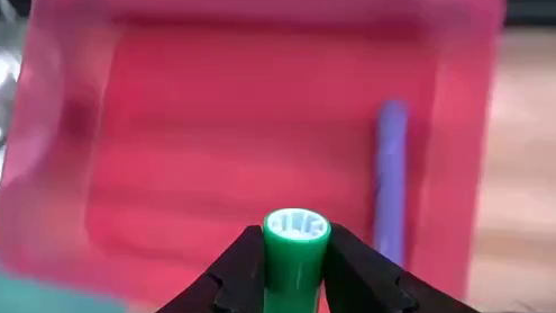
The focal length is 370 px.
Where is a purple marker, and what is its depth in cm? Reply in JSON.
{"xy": [388, 227], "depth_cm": 21.1}
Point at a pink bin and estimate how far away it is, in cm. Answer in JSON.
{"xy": [208, 80], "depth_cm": 25.6}
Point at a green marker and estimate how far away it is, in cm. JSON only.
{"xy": [295, 229], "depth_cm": 9.5}
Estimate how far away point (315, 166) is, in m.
0.241
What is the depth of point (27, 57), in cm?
21.5
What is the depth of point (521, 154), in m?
0.217
